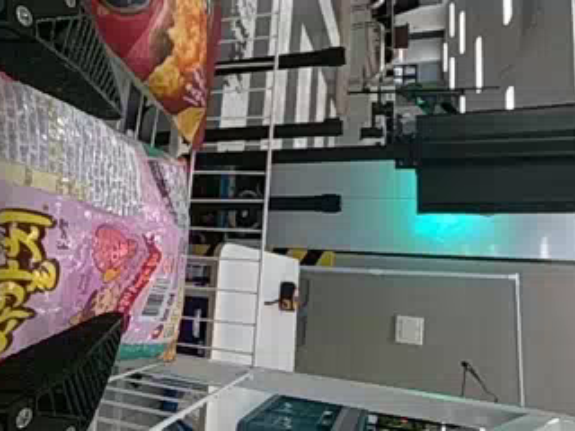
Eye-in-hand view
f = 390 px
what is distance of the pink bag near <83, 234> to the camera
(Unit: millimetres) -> 198 millimetres.
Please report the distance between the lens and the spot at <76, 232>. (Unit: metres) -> 0.193 metres.
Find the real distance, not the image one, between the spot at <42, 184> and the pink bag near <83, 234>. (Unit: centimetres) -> 3.3 centimetres.
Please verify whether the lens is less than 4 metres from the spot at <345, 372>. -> Yes.
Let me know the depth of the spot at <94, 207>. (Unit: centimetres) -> 20.8 centimetres.
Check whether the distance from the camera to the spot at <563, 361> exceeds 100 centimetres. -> Yes.
